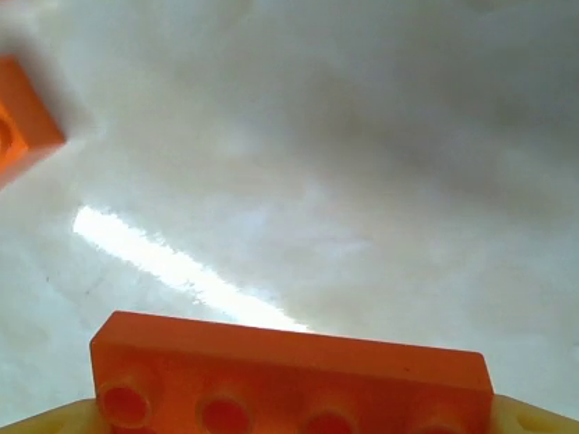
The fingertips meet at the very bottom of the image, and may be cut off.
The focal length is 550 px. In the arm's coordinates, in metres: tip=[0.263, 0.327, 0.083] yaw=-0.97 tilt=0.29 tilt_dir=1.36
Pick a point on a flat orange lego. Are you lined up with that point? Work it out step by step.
Flat orange lego: at (290, 424)
Going straight down, the gripper lands at: (287, 428)
Error right in the image ≈ 0.003 m
Error up in the image ≈ 0.006 m
Image right, in the arm's axes = (cos(yaw), sin(yaw)) = (cos(-0.97), sin(-0.97)) = (0.565, -0.825)
Image up, in the arm's axes = (-sin(yaw), cos(yaw)) = (0.825, 0.565)
Move = error right × image right + error up × image up = 0.003 × (0.565, -0.825) + 0.006 × (0.825, 0.565) = (0.007, 0.001) m
Target = tip + move = (0.263, 0.327) + (0.007, 0.001) = (0.270, 0.328) m
Length of the move = √(0.007² + 0.001²) = 0.007 m
Lined up (within 0.02 m)? 0.007 < 0.02, so yes
